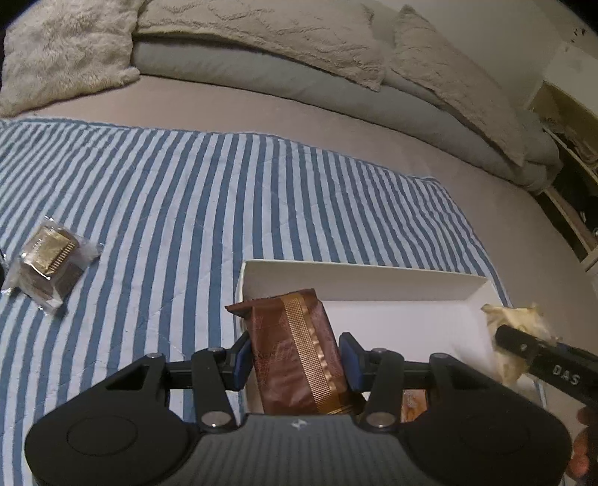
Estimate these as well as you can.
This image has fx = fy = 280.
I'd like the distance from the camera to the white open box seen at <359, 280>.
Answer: The white open box seen at <359, 280> has a depth from the camera of 25.8 centimetres.
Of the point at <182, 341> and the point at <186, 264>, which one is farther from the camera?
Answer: As for the point at <186, 264> and the point at <182, 341>, the farther away is the point at <186, 264>.
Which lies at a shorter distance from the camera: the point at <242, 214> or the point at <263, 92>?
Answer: Of the point at <242, 214> and the point at <263, 92>, the camera is closer to the point at <242, 214>.
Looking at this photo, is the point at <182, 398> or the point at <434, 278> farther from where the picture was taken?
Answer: In this photo, of the point at <182, 398> and the point at <434, 278>, the more distant one is the point at <434, 278>.
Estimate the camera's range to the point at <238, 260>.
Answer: In camera coordinates, the point at <238, 260> has a depth of 27.2 centimetres.
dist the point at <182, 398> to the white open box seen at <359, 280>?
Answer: A string stretched from the point at <182, 398> to the white open box seen at <359, 280> would measure 18.4 centimetres.
